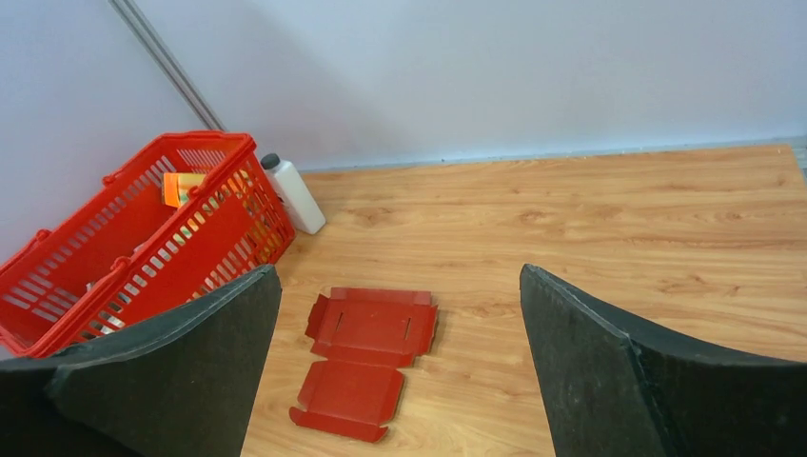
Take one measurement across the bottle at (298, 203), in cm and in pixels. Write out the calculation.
Physical size ≈ 18.2 cm
Edges: (270, 154), (315, 232)
Size in pixels = √((315 − 270)² + (232 − 154)²) = 90 px
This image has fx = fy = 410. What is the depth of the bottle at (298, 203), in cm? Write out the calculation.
Distance = focal length × physical size / size in pixels = 410 × 18.2 / 90 = 82.9 cm
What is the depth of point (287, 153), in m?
1.057
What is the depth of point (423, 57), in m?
0.733
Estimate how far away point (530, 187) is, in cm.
73.9
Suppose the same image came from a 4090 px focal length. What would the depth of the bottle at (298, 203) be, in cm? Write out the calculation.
Distance = focal length × physical size / size in pixels = 4090 × 18.2 / 90 = 827.1 cm
